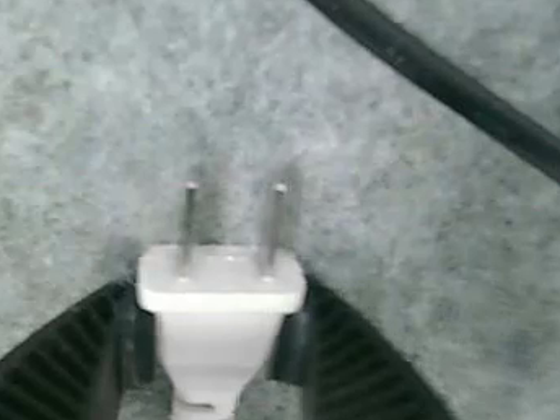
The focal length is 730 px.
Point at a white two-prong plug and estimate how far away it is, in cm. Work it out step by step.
Position in the image: (220, 301)
Edges: (157, 335), (302, 304)
Size in the image = √((302 - 157)² + (335 - 304)²) = 148 px
Physical size ≈ 2.2 cm
Depth = focal length × physical size / size in the image = 730 × 2.2 / 148 = 10.9 cm
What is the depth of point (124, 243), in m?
0.118
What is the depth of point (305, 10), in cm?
10.5
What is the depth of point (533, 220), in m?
0.123
